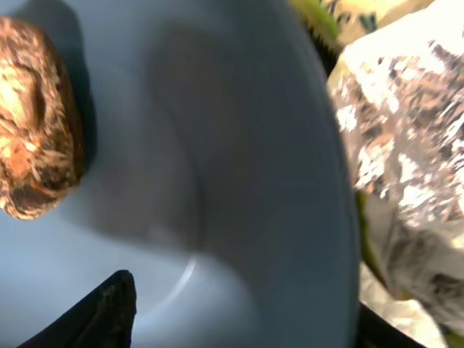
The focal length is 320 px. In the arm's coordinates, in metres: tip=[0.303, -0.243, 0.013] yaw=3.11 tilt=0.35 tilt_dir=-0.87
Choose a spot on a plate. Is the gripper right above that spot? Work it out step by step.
Plate: pixel (194, 145)
Going straight down, the gripper lands at: (220, 271)
Offset right in the picture ~ -0.010 m
Offset up in the picture ~ 0.042 m
Picture right, in the arm's axes = (cos(yaw), sin(yaw)) = (cos(3.11), sin(3.11)) = (-1.000, 0.032)
Picture up, in the arm's axes = (-sin(yaw), cos(yaw)) = (-0.032, -1.000)
Move = offset right * picture right + offset up * picture up = -0.010 * (-1.000, 0.032) + 0.042 * (-0.032, -1.000) = (0.009, -0.042) m
Goal = tip + move = (0.303, -0.243) + (0.009, -0.042) = (0.312, -0.285) m
Length of the move = sqrt(0.009**2 + (-0.042)**2) = 0.043 m
Lined up (within 0.02 m)? 0.043 >= 0.02, so no
